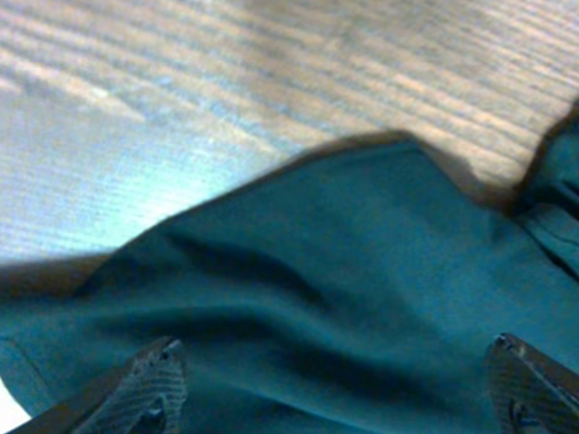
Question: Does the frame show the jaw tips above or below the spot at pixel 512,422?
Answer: The jaw tips appear above the spot at pixel 512,422 in the frame.

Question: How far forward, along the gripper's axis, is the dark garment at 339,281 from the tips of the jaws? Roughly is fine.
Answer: Roughly 6 inches ahead of the tips.

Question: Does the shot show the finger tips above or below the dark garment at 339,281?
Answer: The finger tips appear below the dark garment at 339,281 in the shot.

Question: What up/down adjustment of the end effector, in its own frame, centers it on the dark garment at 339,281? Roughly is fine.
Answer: Go 3 inches down.

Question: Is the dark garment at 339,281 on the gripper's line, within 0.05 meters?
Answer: Nope.

